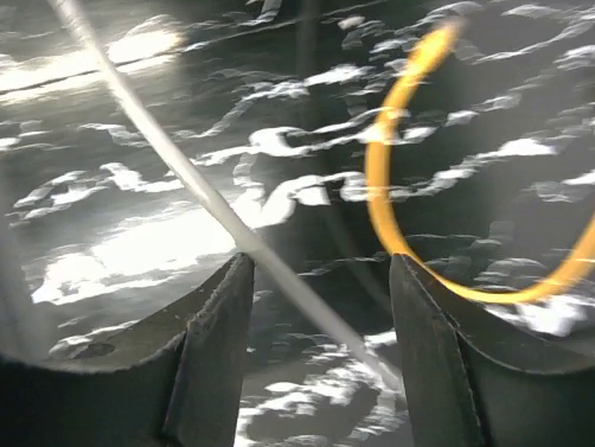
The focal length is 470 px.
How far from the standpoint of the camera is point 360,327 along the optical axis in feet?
1.105

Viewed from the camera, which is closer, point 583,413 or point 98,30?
point 583,413

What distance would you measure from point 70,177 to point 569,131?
0.360 meters

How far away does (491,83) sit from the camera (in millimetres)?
327

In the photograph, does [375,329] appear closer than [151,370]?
No

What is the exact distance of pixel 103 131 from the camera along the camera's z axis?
0.321 m

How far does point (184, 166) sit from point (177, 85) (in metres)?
0.055

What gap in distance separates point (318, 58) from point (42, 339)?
272 mm

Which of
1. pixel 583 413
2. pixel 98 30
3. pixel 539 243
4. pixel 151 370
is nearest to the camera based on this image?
pixel 583 413

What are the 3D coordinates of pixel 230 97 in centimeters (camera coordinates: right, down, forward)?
(-4.6, -8.7, 32.2)

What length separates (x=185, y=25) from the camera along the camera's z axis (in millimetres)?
317

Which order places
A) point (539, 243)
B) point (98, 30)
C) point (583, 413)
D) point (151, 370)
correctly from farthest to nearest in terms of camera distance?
1. point (539, 243)
2. point (98, 30)
3. point (151, 370)
4. point (583, 413)

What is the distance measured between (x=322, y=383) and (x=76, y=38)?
0.294m

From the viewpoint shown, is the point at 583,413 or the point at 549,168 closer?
the point at 583,413

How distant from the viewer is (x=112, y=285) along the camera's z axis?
32.9 centimetres

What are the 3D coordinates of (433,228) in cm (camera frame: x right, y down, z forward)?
(9.9, 0.3, 33.3)

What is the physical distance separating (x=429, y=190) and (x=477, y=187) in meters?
0.036

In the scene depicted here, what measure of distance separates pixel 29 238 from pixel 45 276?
0.092 ft

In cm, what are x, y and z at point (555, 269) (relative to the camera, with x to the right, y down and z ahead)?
(19.5, 3.5, 33.9)

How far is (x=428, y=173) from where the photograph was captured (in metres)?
0.330

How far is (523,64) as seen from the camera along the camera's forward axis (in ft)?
1.072

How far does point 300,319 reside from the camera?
1.099ft

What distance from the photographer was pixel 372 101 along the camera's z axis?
12.79 inches
